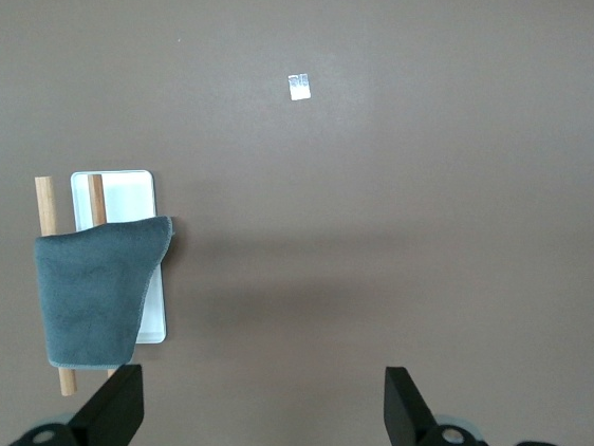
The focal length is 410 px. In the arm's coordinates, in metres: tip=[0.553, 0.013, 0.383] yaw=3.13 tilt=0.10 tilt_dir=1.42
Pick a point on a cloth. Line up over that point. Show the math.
Cloth: at (94, 294)
Spot straight below the gripper: (288, 211)
Error right in the picture ≈ -0.208 m
Error up in the picture ≈ -0.066 m
Picture right, in the arm's axes = (cos(yaw), sin(yaw)) = (cos(3.13), sin(3.13)) = (-1.000, 0.012)
Picture up, in the arm's axes = (-sin(yaw), cos(yaw)) = (-0.012, -1.000)
Move = error right * picture right + error up * picture up = -0.208 * (-1.000, 0.012) + (-0.066) * (-0.012, -1.000) = (0.209, 0.064) m
Target = tip + move = (0.553, 0.013) + (0.209, 0.064) = (0.762, 0.077) m
Length of the move = sqrt(0.209^2 + 0.064^2) = 0.219 m
Lined up before moving (within 0.02 m)? 0.219 >= 0.02, so no
